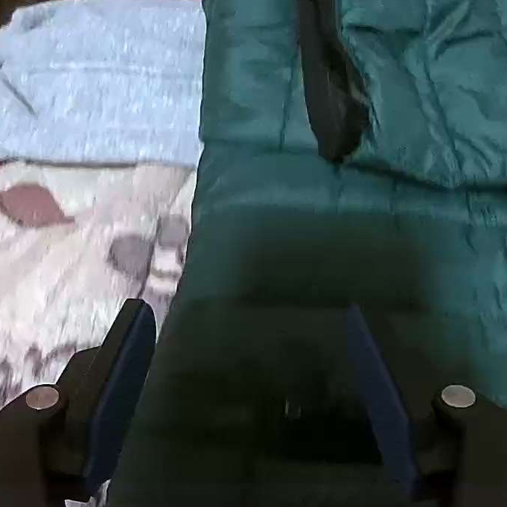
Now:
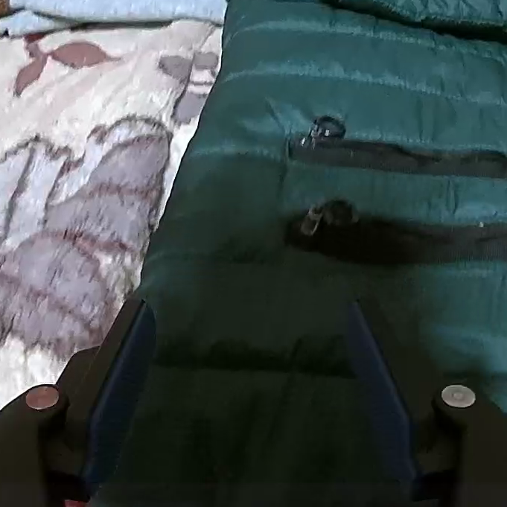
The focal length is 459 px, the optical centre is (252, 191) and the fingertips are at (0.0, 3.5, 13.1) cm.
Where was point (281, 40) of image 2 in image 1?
[269, 224]
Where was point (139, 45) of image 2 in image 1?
[97, 200]
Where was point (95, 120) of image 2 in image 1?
[36, 326]
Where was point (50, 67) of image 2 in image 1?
out of view
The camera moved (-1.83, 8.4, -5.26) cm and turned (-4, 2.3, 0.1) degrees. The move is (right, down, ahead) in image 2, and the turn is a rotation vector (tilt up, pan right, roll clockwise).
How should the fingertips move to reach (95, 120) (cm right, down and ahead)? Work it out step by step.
Same point in image 1: (36, 326)
Lens distortion: too large to triangulate
Depth ≈ 22.6 cm
Right of the camera ≈ -8.1 cm
Down from the camera ≈ -3.7 cm
From the fingertips = (right, down, depth) - fingertips = (-8.1, -3.7, 22.6) - (0.0, 3.5, 13.1) = (-8.1, -7.2, 9.5) cm
Is that point where the fingertips would close? no
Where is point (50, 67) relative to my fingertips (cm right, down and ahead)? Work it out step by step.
Same point in image 1: out of view, so can't triangulate
Depth ≈ 27.5 cm
Right of the camera ≈ -13.4 cm
Down from the camera ≈ -8.2 cm
From the fingertips = (right, down, depth) - fingertips = (-13.4, -8.2, 27.5) - (0.0, 3.5, 13.1) = (-13.4, -11.7, 14.4) cm
Is that point where the fingertips would close? no
